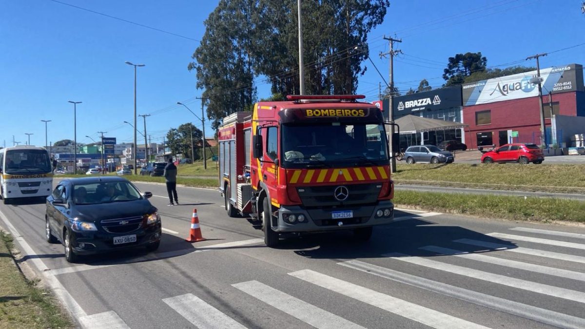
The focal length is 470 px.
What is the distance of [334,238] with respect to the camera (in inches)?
404

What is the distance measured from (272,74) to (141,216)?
40.5 m

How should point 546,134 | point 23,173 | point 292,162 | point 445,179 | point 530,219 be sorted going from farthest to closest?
point 546,134 → point 445,179 → point 23,173 → point 530,219 → point 292,162

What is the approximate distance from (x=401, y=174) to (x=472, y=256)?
73.6ft

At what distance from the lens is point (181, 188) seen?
2847 cm

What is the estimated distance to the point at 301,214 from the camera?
831cm

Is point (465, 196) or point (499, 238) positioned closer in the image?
point (499, 238)

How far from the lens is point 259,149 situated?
29.8 ft

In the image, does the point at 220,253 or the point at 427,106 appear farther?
the point at 427,106

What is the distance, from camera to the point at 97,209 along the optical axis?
8852mm

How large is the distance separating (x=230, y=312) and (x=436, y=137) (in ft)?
183

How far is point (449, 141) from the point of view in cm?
5462

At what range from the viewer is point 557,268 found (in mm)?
7176

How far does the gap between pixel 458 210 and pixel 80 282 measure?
399 inches

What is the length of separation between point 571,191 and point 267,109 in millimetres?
15344

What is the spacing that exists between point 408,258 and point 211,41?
4634cm

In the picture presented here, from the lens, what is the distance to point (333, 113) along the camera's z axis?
28.9ft

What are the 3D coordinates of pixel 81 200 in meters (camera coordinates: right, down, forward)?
(-4.24, 0.73, 9.39)

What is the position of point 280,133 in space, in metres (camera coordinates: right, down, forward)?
(-0.23, -0.58, 8.64)

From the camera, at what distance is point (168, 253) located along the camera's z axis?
929cm

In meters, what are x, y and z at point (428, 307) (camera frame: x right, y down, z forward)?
(1.62, 1.70, 5.55)

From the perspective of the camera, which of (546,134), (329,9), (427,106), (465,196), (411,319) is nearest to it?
(411,319)

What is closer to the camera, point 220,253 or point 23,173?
point 220,253
